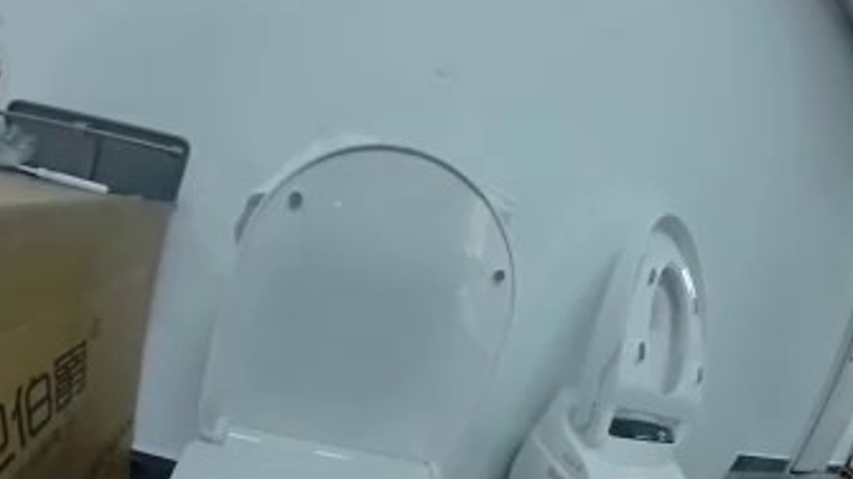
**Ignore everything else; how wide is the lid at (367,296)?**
~34.8 cm.

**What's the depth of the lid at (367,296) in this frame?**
~45.5 cm.

